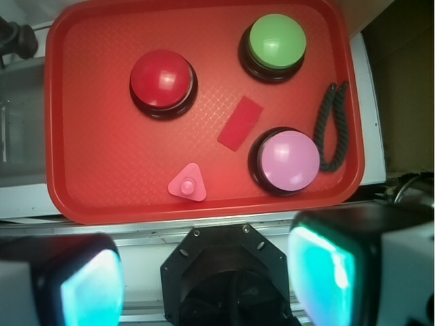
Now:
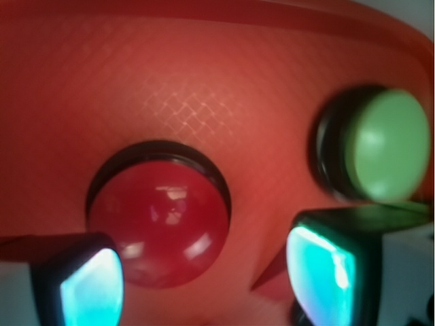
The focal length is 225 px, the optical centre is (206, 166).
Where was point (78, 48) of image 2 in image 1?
[140, 21]
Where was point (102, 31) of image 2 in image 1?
[149, 15]
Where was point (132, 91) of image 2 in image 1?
[160, 35]
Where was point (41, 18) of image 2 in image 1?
[126, 11]
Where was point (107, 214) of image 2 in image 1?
[148, 67]
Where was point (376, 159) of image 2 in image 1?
[271, 47]
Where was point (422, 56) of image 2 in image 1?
[316, 11]
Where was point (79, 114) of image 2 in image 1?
[139, 44]
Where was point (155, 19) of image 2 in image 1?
[170, 9]
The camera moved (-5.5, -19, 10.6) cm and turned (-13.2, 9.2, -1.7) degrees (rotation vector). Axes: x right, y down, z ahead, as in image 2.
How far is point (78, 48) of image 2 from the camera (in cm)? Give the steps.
Match in image 1: (140, 21)
Lens distortion: too large to triangulate
Estimated depth ≈ 10.8 cm
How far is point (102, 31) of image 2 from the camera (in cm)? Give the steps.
Match in image 1: (149, 15)
Lens distortion: too large to triangulate
Estimated depth ≈ 10.9 cm
